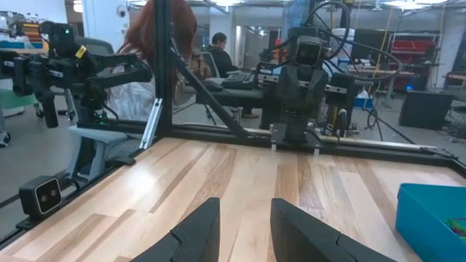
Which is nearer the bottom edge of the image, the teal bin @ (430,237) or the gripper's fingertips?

the teal bin @ (430,237)

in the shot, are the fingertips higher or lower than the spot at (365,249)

higher

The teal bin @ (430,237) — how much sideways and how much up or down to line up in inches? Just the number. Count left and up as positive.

-9.7, -6.1

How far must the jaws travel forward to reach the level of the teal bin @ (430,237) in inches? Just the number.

7.6

